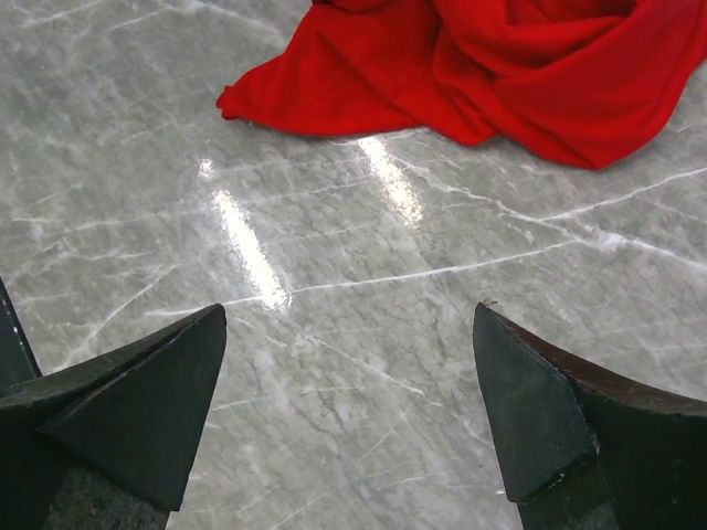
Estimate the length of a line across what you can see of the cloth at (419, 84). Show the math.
Actual size ≈ 30.4 cm
Edges: (234, 84), (685, 84)
Size in the image = 685 − 234 = 451 px
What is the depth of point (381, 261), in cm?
32.2
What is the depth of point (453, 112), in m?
0.312
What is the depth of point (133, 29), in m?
0.374
